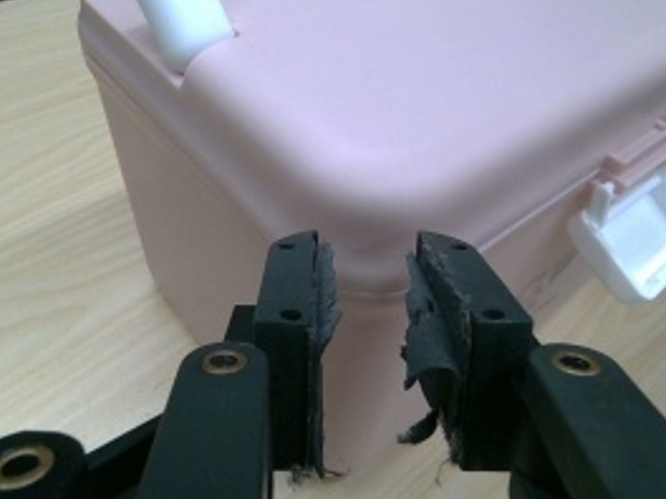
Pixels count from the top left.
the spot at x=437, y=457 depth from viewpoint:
22 cm
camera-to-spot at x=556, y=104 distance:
14 cm
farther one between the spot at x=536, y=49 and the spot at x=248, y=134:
the spot at x=536, y=49
